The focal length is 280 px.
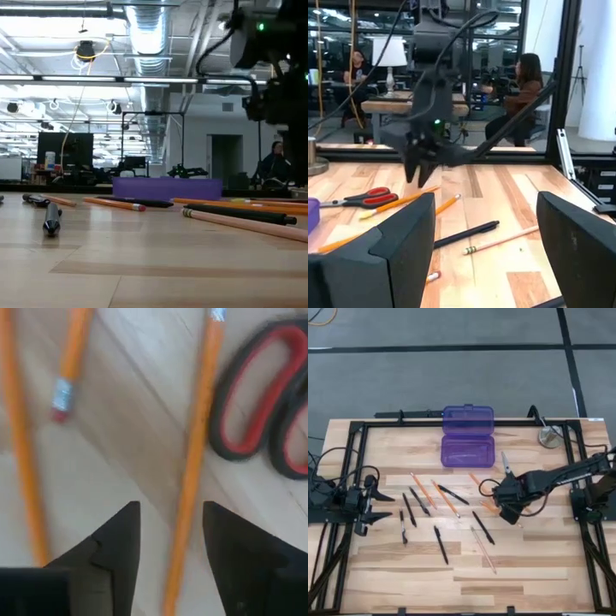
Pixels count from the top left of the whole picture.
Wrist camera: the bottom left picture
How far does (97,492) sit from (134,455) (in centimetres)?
2.7

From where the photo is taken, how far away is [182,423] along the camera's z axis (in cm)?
14.0

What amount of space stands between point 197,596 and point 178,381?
0.121 meters

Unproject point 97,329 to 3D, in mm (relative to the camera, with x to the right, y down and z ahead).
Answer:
(-26, -61, 126)

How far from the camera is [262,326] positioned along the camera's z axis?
0.136 metres

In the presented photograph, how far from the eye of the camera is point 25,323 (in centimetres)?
12.2

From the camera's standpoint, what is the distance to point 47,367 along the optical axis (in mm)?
127

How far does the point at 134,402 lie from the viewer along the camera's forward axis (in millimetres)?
135

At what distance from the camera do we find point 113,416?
0.135 meters

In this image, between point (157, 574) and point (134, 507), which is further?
point (157, 574)

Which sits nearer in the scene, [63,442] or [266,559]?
[266,559]

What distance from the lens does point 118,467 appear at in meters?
0.140

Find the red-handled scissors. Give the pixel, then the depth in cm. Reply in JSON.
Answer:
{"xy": [290, 402], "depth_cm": 13.9}

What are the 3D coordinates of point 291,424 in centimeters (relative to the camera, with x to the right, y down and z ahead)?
(6.8, -1.9, 14.1)

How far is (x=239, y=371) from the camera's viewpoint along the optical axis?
0.133m

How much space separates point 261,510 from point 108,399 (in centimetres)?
10.2

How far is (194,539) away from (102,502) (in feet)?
0.179

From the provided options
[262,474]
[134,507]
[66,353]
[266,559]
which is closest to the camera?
[266,559]
